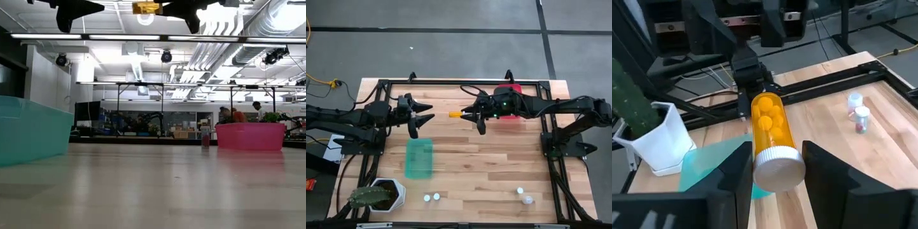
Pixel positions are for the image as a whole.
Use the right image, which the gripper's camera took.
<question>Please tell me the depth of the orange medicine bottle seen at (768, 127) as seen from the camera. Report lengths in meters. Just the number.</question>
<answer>0.110</answer>
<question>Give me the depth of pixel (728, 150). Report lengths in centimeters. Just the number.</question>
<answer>45.0</answer>
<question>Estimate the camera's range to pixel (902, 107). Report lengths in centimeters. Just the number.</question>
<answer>49.4</answer>
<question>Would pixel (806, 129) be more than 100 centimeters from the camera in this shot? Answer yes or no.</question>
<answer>No</answer>
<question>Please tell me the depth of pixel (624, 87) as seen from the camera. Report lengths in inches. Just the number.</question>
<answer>15.7</answer>
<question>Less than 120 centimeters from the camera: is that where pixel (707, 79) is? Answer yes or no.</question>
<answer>No</answer>
